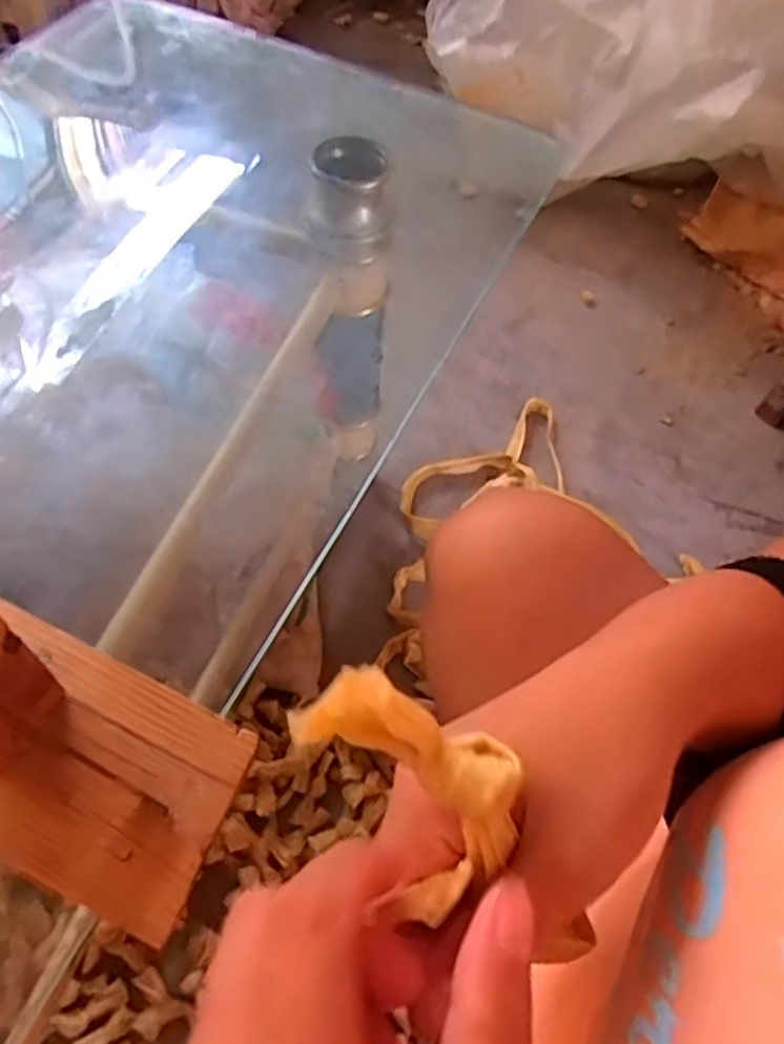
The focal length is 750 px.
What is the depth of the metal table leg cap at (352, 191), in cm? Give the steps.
Edges: (347, 135), (347, 260)
Physical size ≈ 11.0 cm
Size in pixels = 260 - 135 = 125 px
Distance from the camera = focal length · physical size / size in pixels = 750 · 11.0 / 125 = 66.0 cm
